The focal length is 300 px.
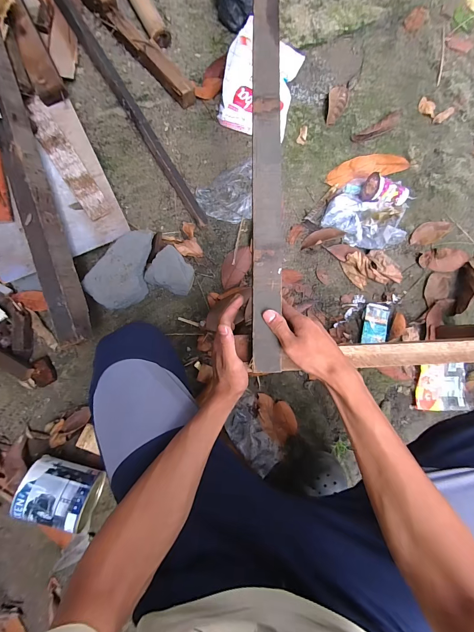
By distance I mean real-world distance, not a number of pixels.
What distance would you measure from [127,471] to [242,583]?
200mm

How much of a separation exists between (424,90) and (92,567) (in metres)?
1.182

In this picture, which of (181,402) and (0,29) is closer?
(181,402)

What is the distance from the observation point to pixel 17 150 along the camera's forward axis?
1.877ft

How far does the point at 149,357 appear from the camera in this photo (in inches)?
19.87

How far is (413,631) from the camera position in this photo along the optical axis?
381 mm

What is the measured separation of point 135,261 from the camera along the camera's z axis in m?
0.642

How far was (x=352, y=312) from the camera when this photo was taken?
73.7 cm

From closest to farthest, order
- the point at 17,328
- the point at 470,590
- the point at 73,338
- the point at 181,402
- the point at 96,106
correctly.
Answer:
the point at 470,590 → the point at 181,402 → the point at 73,338 → the point at 17,328 → the point at 96,106

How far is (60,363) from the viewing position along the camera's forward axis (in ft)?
2.205

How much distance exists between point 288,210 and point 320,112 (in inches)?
11.42

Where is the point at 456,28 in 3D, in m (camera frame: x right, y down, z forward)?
(0.598, -0.783, 0.802)

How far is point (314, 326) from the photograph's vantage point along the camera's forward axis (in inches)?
16.22

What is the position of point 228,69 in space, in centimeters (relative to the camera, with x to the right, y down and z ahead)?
(-2.0, -57.9, 68.9)

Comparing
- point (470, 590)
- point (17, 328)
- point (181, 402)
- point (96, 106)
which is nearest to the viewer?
point (470, 590)

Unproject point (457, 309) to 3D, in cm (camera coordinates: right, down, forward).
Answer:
(53.7, -1.7, 72.7)

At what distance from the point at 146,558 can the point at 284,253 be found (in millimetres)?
630

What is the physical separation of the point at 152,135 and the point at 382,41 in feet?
2.242

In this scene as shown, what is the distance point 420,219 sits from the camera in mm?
766

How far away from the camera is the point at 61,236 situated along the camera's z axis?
0.582 meters

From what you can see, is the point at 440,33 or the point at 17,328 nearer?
the point at 17,328

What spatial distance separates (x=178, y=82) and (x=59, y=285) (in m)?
0.556

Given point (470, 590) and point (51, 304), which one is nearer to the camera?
point (470, 590)
